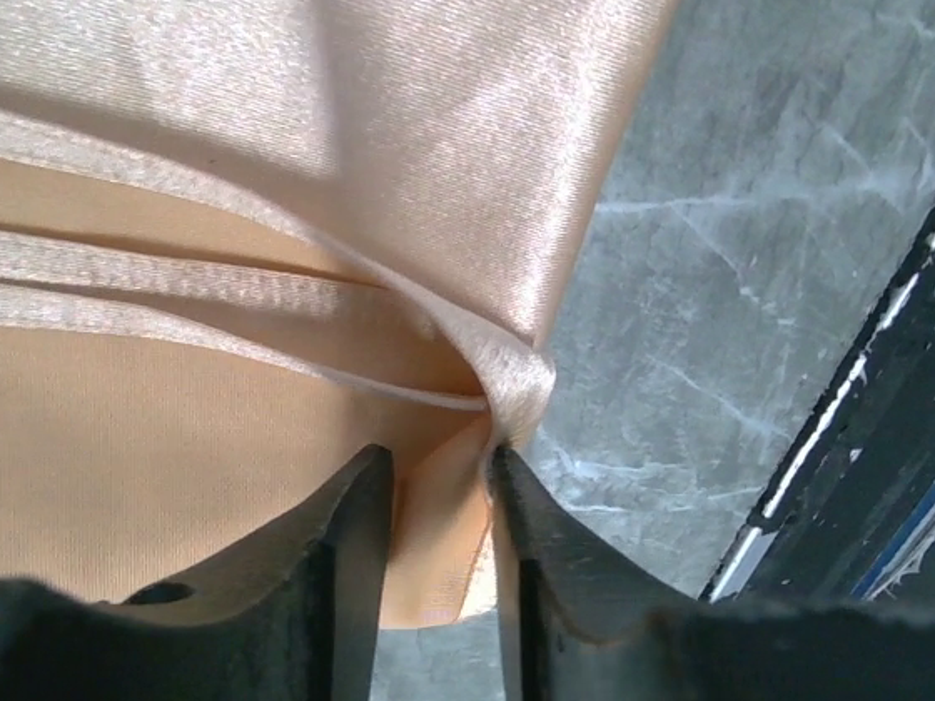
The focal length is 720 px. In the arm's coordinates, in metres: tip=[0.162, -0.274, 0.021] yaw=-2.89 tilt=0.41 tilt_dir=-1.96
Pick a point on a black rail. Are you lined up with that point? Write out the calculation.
Black rail: pixel (932, 321)
Spot straight below the gripper: (436, 450)
Gap right in the image ≈ 0.132 m
Gap up in the image ≈ 0.009 m
Image right, in the arm's axes = (cos(yaw), sin(yaw)) = (cos(-2.89), sin(-2.89)) = (-0.969, -0.249)
Image up, in the arm's axes = (-sin(yaw), cos(yaw)) = (0.249, -0.969)
Move = gap right × image right + gap up × image up = 0.132 × (-0.969, -0.249) + 0.009 × (0.249, -0.969) = (-0.126, -0.042) m
Goal = tip + move = (0.162, -0.274) + (-0.126, -0.042) = (0.036, -0.316) m
Length of the move = √((-0.126)² + (-0.042)²) = 0.133 m
Lined up (within 0.02 m)? 0.133 ≥ 0.02, so no
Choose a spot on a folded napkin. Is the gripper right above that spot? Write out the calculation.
Folded napkin: pixel (65, 454)
Spot straight below the gripper: (436, 450)
Gap right in the image ≈ -0.069 m
Gap up in the image ≈ 0.012 m
Image right, in the arm's axes = (cos(yaw), sin(yaw)) = (cos(-2.89), sin(-2.89)) = (-0.969, -0.249)
Image up, in the arm's axes = (-sin(yaw), cos(yaw)) = (0.249, -0.969)
Move = gap right × image right + gap up × image up = -0.069 × (-0.969, -0.249) + 0.012 × (0.249, -0.969) = (0.070, 0.006) m
Goal = tip + move = (0.162, -0.274) + (0.070, 0.006) = (0.232, -0.268) m
Length of the move = √(0.070² + 0.006²) = 0.070 m
Lined up (within 0.02 m)? 0.070 ≥ 0.02, so no
